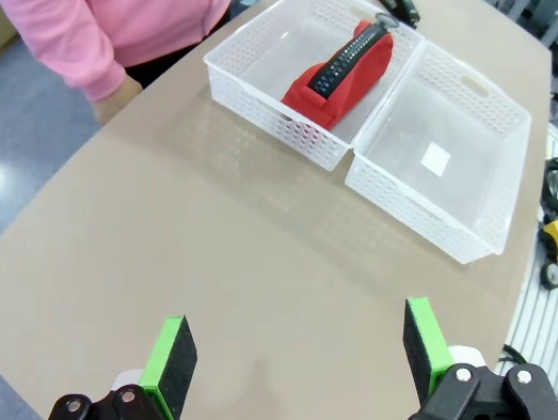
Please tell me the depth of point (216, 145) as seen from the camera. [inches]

Estimated at 19.0 inches.

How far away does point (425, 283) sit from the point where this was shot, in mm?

Somewhere near 452 millimetres.

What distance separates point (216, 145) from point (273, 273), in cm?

Roughly 17.8 centimetres.

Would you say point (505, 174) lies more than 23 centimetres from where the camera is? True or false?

True.

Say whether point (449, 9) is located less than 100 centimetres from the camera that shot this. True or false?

True.

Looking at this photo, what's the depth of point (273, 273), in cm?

The depth is 42.5 centimetres.

